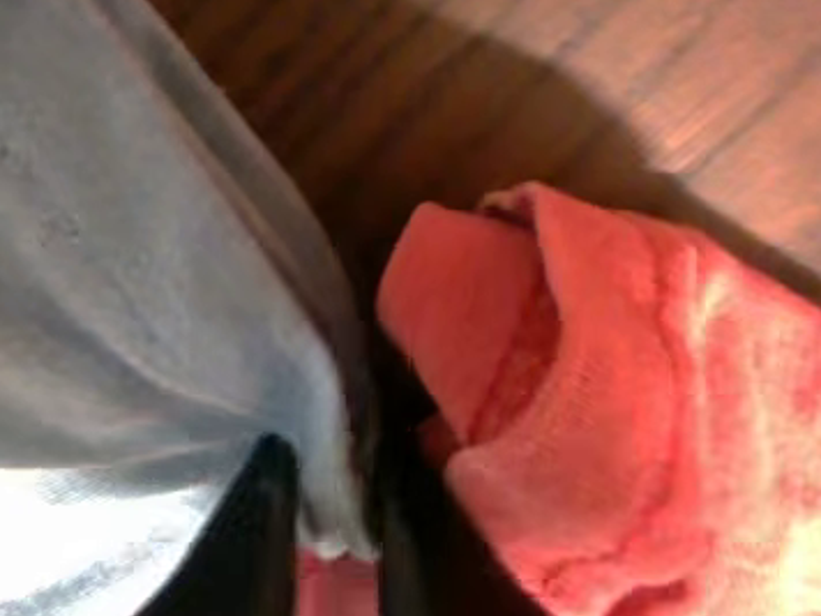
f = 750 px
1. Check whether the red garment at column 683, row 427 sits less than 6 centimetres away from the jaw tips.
yes
